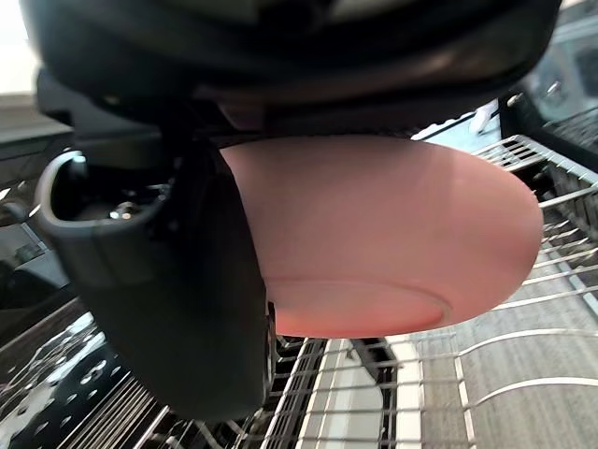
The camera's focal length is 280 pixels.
[INFO] pixel (189, 368) distance to camera: 6.4cm
[INFO] pixel (401, 287)–pixel (227, 182) distance: 6.0cm
[INFO] distance from camera to pixel (237, 374): 7.1cm
[INFO] camera range to pixel (401, 287): 8.7cm
